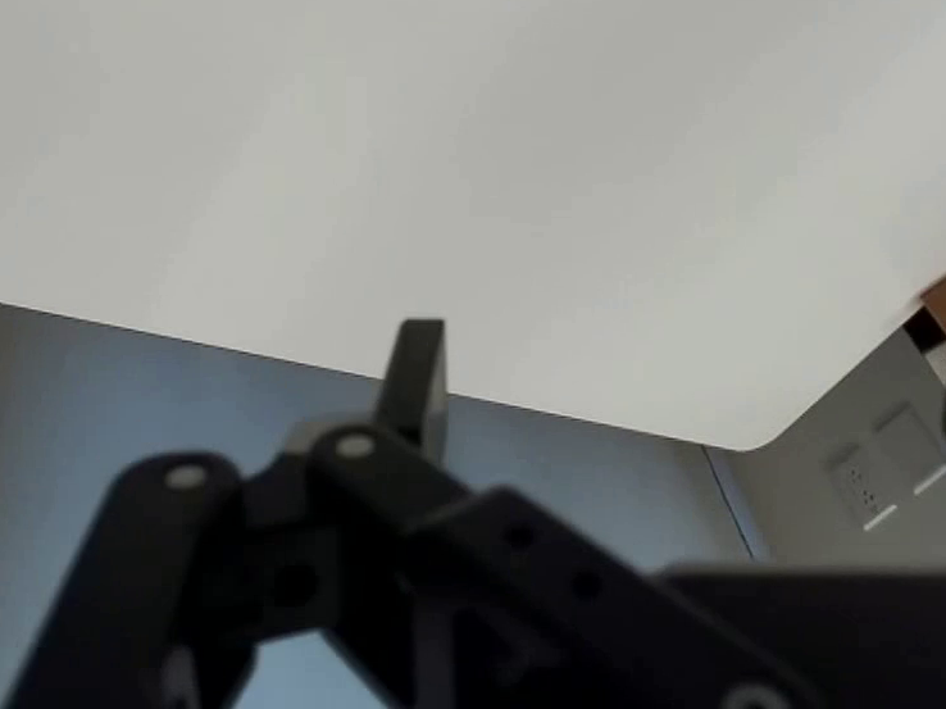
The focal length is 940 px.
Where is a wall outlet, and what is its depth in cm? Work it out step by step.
Position in the image: (854, 480)
Edge pixels: (842, 450), (878, 522)
Size in the image = √((878 - 842)² + (522 - 450)²) = 80 px
Real size ≈ 10.1 cm
Distance from the camera = focal length · real size / size in the image = 940 · 10.1 / 80 = 118.7 cm
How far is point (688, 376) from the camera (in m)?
0.473
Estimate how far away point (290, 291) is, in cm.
37.3
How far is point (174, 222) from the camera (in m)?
0.339
